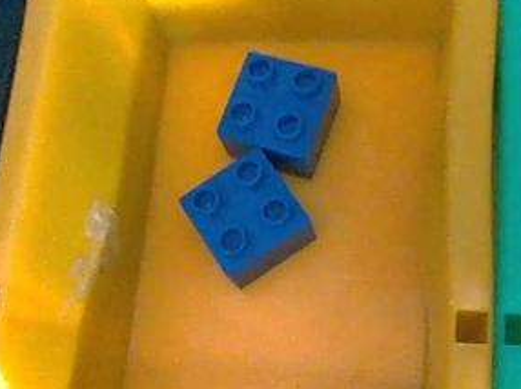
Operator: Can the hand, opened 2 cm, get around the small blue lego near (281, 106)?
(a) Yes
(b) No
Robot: (b)
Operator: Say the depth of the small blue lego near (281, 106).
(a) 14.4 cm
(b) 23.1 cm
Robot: (b)
